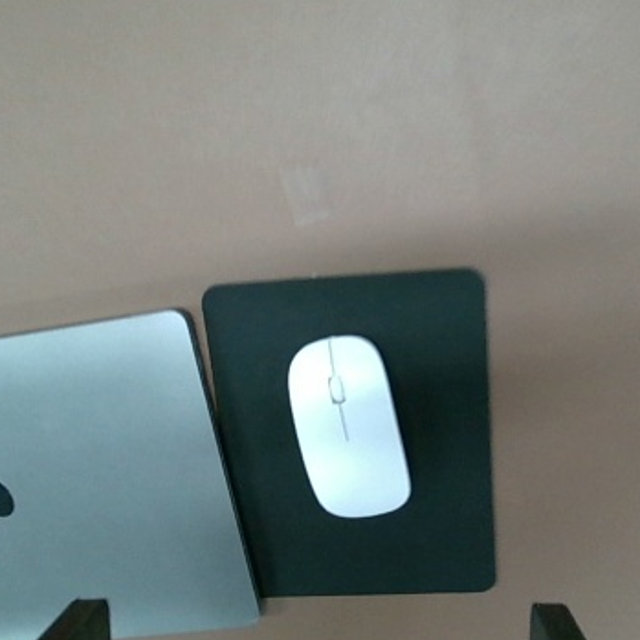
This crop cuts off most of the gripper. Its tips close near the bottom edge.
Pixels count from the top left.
| the white mouse along-axis offset from the gripper tips | 24.5 centimeters |
| range to the closed silver laptop from gripper tips | 34.5 centimeters |
